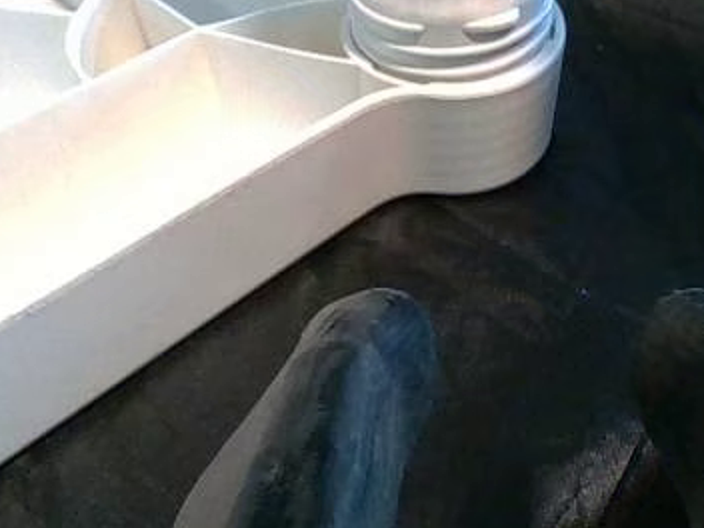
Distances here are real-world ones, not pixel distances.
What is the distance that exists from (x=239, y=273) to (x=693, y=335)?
0.339ft

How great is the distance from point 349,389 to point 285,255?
3.96 inches

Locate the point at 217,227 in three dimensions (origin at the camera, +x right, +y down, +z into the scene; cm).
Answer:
(-2.4, -0.7, 15.6)

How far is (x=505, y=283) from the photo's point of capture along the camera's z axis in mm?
167

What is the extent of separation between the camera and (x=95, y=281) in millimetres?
145

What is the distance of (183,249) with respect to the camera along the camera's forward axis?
0.153 meters

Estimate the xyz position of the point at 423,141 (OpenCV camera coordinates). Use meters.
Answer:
(0.015, -0.026, 0.174)

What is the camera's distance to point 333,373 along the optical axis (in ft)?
0.249

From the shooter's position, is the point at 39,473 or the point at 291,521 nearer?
the point at 291,521

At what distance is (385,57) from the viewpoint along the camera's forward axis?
169 mm

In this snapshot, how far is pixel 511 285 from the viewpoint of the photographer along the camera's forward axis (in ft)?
0.545

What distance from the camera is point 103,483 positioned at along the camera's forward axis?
0.502ft

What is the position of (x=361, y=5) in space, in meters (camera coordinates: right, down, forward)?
(0.002, -0.054, 0.172)

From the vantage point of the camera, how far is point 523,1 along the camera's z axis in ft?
0.536

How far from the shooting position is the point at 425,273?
0.562ft

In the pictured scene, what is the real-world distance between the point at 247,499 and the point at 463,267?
0.374 feet

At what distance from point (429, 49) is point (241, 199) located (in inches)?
1.92

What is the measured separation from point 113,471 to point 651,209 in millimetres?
119

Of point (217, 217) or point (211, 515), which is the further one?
point (217, 217)

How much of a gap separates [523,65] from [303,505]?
0.416 ft

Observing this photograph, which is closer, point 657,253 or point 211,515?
point 211,515
